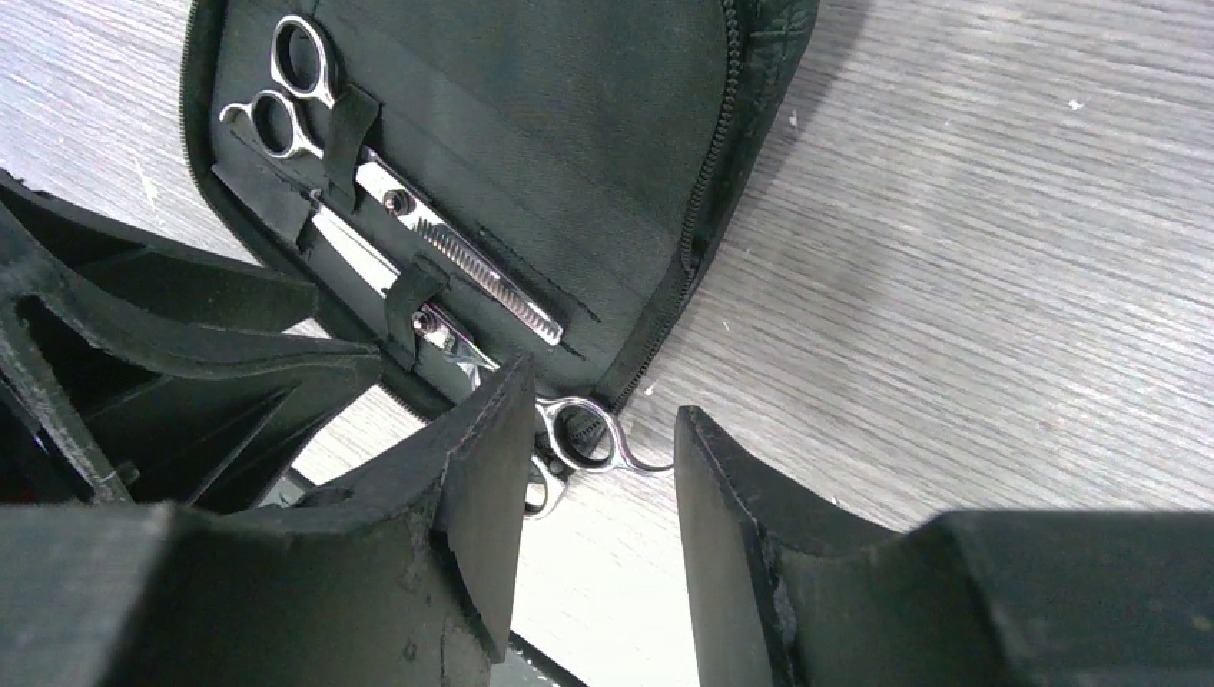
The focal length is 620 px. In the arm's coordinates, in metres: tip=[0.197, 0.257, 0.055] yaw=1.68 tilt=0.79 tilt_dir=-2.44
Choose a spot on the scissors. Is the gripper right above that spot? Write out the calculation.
Scissors: pixel (407, 206)
Spot straight below the gripper: (670, 371)
Gap right in the image ≈ -0.090 m
Gap up in the image ≈ 0.046 m
Image right, in the arm's axes = (cos(yaw), sin(yaw)) = (cos(1.68), sin(1.68)) = (-0.109, 0.994)
Image up, in the arm's axes = (-sin(yaw), cos(yaw)) = (-0.994, -0.109)
Move = gap right × image right + gap up × image up = -0.090 × (-0.109, 0.994) + 0.046 × (-0.994, -0.109) = (-0.036, -0.094) m
New position = tip + move = (0.197, 0.257) + (-0.036, -0.094) = (0.161, 0.163) m
Length of the move = √((-0.036)² + (-0.094)²) = 0.101 m
Lined up (within 0.02 m)? 0.101 ≥ 0.02, so no
